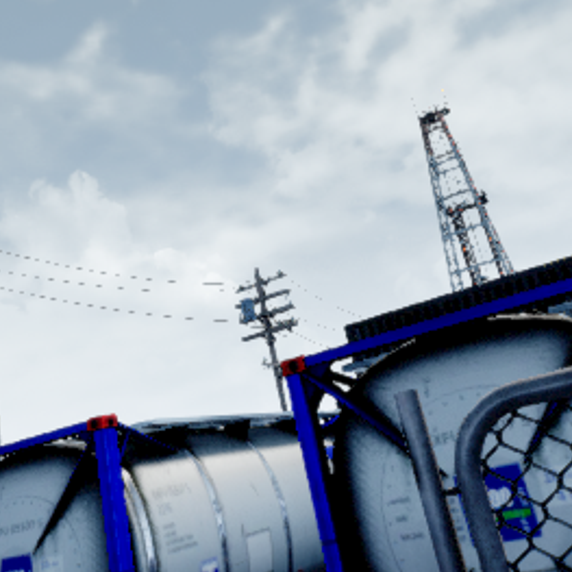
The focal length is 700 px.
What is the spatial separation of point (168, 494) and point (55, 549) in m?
1.30

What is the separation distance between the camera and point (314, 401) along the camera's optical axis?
6.30m

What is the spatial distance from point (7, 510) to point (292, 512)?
3.92m

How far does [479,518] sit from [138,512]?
6.27 metres

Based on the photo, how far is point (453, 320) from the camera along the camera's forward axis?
5.62m

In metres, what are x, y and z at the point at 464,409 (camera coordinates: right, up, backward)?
(1.35, -0.95, -5.55)

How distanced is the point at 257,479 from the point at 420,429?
810 centimetres

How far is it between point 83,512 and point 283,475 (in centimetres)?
355

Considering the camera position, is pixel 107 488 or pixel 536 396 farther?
pixel 107 488

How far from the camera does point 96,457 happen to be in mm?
7201

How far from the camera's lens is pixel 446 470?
551 centimetres

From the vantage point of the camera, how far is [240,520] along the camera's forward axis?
8879mm

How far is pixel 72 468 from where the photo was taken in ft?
24.9

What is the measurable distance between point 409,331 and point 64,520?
428 cm

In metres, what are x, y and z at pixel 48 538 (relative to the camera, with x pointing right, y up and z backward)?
(-2.52, -2.65, -7.42)

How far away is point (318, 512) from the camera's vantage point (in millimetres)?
5972

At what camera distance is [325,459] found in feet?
20.2

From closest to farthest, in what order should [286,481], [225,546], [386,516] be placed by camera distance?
[386,516] → [225,546] → [286,481]

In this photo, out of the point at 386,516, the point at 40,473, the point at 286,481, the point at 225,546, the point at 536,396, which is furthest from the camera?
the point at 286,481

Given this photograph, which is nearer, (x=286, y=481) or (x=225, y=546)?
(x=225, y=546)

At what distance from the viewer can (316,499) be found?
5.99m

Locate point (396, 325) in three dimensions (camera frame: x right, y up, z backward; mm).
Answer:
(3213, -1148, -21014)

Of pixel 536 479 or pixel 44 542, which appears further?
pixel 44 542
